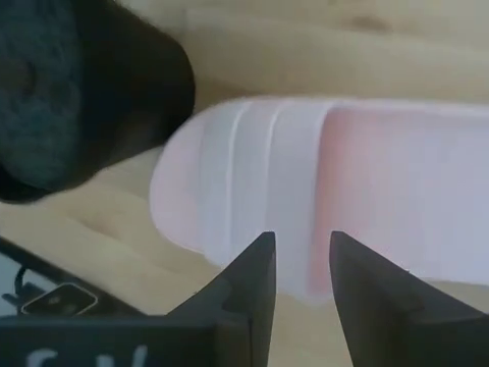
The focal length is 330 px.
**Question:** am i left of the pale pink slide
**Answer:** yes

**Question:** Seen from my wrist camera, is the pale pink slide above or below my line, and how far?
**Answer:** 0.2 cm up

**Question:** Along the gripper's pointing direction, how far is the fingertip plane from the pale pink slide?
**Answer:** 4.7 cm

